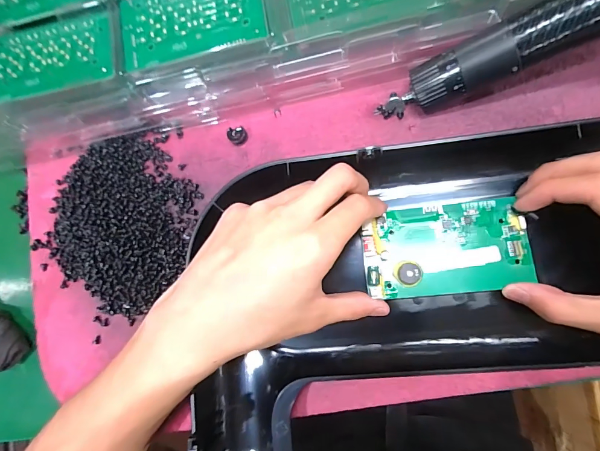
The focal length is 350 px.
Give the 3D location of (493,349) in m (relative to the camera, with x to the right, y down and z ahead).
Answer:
(0.125, 0.080, 0.227)

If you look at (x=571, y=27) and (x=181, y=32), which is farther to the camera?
(x=181, y=32)

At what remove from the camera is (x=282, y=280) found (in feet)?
0.605

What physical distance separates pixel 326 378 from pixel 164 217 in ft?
0.556

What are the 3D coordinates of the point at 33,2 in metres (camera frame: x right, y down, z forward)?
(-0.205, -0.171, 0.270)

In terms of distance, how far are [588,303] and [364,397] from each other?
0.476 ft

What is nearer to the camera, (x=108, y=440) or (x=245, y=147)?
(x=108, y=440)

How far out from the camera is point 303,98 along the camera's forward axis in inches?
10.63

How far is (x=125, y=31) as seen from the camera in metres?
0.254

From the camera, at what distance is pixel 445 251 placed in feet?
0.776

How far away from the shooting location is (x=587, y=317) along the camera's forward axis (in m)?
0.195

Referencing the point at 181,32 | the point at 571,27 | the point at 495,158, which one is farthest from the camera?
the point at 495,158

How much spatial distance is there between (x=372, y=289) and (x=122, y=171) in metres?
0.214

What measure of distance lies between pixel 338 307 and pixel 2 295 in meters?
0.302

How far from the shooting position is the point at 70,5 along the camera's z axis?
0.266 m

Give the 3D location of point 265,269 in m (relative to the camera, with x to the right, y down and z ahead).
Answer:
(-0.018, 0.023, 0.184)

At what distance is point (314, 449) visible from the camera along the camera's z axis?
0.376 metres

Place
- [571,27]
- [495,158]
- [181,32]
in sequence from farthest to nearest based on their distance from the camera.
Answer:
[495,158]
[181,32]
[571,27]

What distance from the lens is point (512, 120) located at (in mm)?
252

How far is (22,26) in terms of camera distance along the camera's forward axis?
26.9 cm

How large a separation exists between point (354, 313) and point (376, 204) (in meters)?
0.070

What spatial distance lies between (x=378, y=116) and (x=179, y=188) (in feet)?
0.535

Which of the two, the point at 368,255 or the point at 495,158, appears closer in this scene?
the point at 368,255
